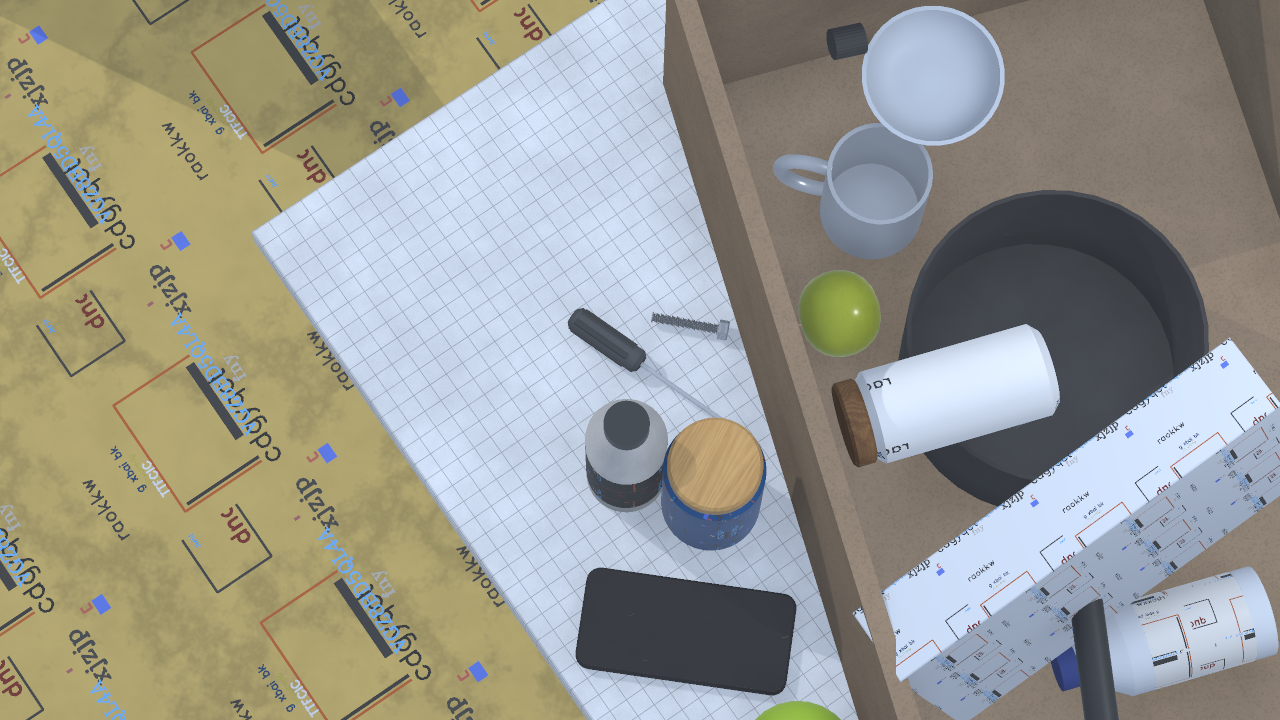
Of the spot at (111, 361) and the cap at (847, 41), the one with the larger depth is the spot at (111, 361).
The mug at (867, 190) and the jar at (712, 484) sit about 0.29 m from each other.
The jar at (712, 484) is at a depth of 2.27 m.
